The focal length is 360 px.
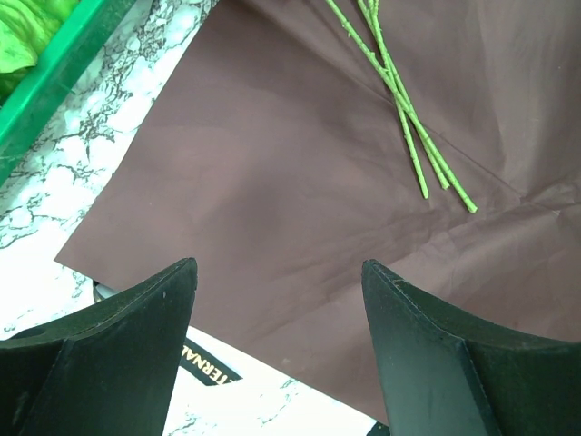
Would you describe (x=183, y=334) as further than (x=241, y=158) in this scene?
No

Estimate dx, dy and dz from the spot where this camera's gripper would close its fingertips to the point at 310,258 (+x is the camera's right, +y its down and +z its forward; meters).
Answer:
(0.022, 0.015, 0.188)

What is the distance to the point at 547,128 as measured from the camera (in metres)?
0.374

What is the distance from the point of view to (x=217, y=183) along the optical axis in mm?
319

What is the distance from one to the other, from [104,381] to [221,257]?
0.246 m

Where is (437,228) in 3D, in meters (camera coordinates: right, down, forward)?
(0.146, 0.006, 0.358)

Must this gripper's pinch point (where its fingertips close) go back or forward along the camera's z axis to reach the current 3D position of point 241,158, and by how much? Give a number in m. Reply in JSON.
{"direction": "forward", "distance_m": 0.172}

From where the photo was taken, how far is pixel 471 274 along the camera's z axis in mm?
366

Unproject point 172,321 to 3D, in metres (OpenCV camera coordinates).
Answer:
(-0.041, 0.033, 0.120)

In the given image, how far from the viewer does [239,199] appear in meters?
0.323

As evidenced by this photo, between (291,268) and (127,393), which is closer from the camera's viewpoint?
(127,393)

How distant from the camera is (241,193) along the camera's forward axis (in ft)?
1.059

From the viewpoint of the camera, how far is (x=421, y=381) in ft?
0.274

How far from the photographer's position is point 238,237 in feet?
1.065

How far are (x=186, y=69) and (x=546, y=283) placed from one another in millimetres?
424

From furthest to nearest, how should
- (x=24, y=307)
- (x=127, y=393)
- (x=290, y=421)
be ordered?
(x=290, y=421)
(x=24, y=307)
(x=127, y=393)

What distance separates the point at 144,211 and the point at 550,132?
0.418 meters

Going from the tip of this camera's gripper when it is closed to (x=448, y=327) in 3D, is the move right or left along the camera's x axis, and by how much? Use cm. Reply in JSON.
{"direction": "right", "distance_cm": 4.1}

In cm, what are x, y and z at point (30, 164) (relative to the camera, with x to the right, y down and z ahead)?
(-21.9, -4.8, 29.4)

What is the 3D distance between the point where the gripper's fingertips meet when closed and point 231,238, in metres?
0.181

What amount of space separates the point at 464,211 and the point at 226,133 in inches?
9.81

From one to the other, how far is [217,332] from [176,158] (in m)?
0.161

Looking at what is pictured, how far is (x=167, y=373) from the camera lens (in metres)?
0.116

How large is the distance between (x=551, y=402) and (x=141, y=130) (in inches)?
12.80

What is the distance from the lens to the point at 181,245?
0.317 metres

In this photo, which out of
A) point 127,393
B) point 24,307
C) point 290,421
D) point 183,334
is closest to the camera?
point 127,393
